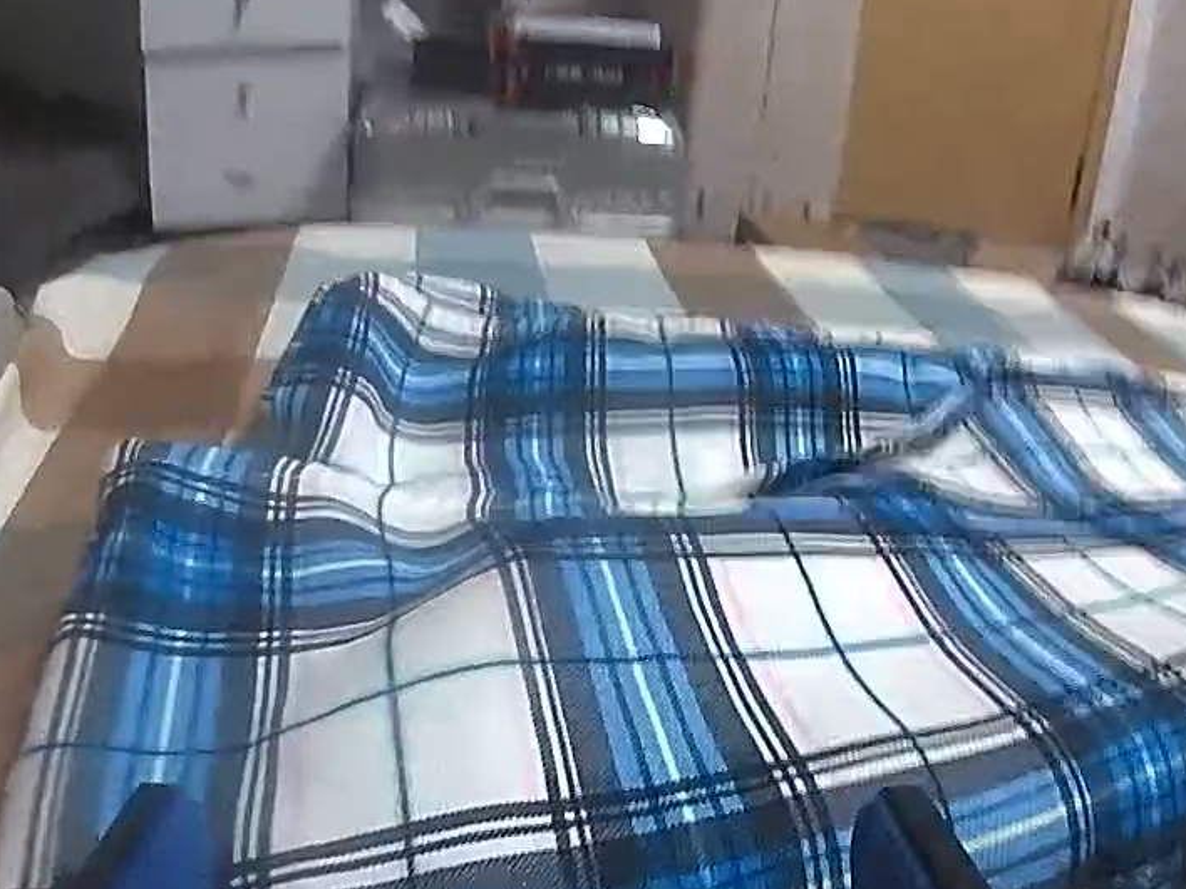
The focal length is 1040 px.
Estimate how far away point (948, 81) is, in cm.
203.5
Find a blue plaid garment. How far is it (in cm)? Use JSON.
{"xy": [541, 645], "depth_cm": 19.1}
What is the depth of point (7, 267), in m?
1.657
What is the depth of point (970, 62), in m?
2.010
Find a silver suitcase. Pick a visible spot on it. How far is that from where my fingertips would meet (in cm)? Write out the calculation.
Where the fingertips would meet: pixel (528, 799), depth: about 13.1 cm
Silver suitcase: pixel (429, 161), depth: about 139.7 cm
Ahead = object depth - fingertip depth = 139.7 - 13.1 = 126.6 cm
Right of the fingertips: about -14.2 cm
Down from the fingertips: about -55.8 cm
Distance = sqrt(ahead^2 + right^2 + down^2) = sqrt(126.6^2 + (-14.2)^2 + (-55.8)^2) = 139.1 cm
